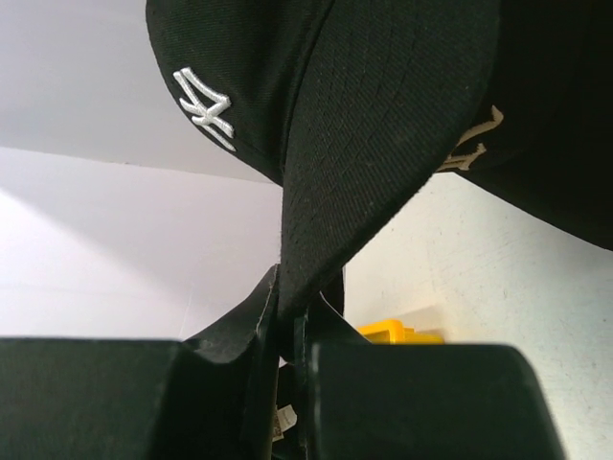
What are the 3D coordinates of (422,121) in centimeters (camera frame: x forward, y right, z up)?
(7.1, 2.2, 2.2)

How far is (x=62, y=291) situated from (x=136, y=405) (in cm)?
86.0

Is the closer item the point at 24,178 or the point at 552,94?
the point at 552,94

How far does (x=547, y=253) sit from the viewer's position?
0.269m

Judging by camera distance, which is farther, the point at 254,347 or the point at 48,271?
the point at 48,271

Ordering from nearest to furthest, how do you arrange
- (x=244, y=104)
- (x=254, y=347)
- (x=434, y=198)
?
(x=254, y=347) → (x=244, y=104) → (x=434, y=198)

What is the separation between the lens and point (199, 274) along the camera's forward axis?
0.802 metres

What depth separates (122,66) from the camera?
602 millimetres

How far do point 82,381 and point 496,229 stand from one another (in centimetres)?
35.1

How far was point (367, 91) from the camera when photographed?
8.4 cm

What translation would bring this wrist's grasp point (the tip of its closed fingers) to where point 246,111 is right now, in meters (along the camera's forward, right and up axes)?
(-0.009, -0.016, 0.063)

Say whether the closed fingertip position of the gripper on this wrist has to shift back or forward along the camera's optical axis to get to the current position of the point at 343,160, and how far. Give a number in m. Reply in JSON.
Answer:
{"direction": "back", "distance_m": 0.063}

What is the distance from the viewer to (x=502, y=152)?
17.1cm

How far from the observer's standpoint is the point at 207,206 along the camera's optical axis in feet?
2.816

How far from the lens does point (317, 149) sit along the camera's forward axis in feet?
0.315

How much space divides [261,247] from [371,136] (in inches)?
30.59

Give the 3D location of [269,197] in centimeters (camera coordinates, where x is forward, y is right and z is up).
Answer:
(89.4, -8.9, 9.0)

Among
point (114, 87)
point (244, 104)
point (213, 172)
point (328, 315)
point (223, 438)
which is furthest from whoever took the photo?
point (213, 172)

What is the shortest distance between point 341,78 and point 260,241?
2.523ft

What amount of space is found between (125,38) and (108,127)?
245 millimetres

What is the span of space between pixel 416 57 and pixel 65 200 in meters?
0.910

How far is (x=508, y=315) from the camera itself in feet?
0.988

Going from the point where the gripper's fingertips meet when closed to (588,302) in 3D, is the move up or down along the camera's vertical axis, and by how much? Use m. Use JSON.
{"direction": "down", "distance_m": 0.025}

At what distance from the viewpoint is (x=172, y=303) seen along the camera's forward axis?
2.533 ft

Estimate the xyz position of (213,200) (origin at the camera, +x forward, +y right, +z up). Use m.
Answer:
(0.865, -0.216, 0.081)

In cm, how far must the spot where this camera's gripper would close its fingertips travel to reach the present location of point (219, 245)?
70.7

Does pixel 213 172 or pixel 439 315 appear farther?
pixel 213 172
